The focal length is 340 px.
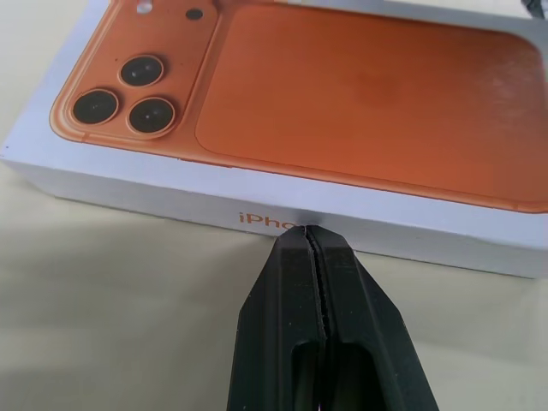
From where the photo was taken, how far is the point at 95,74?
105 mm

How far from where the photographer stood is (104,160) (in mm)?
93

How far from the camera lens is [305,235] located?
84 millimetres

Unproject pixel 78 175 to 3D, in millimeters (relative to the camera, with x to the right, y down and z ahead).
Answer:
(-55, -9, 94)

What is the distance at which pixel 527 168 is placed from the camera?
9.4cm

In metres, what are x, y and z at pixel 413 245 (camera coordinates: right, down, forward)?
(0.039, 0.011, 0.095)

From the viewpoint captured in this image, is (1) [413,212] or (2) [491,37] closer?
(1) [413,212]

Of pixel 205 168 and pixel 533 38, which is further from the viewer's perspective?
pixel 533 38

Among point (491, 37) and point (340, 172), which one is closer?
point (340, 172)

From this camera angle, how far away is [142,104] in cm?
10.1

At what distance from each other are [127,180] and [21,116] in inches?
1.61

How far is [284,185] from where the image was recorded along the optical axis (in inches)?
3.55

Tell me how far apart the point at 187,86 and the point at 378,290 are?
3.18 inches

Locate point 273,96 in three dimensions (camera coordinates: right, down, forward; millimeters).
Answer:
(0, -34, 102)

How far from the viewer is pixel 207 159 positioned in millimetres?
93

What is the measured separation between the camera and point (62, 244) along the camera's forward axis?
0.359 ft

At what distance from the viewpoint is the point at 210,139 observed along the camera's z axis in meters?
0.096

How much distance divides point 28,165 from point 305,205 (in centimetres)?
7.8

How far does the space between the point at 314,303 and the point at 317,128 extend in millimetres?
53

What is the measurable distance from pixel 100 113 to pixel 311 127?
0.204 feet

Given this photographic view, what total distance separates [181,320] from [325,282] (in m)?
0.051
